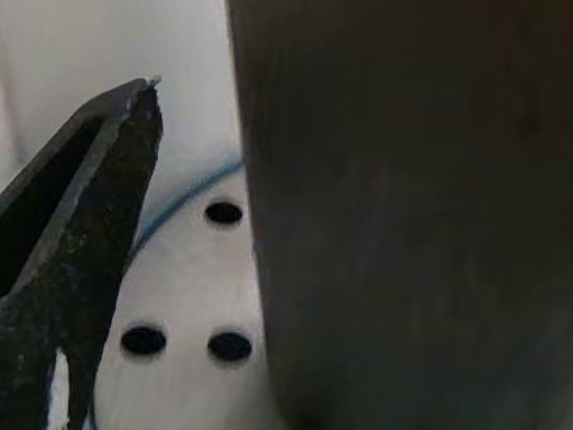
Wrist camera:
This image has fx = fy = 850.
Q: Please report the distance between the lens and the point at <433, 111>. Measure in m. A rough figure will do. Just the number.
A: 0.08
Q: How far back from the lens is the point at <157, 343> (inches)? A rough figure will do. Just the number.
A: 7
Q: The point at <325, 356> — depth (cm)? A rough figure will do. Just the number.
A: 13
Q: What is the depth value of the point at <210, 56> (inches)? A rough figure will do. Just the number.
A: 7
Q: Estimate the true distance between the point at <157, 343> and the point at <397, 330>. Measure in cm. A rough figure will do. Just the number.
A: 7
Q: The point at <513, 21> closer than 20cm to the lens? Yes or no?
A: yes
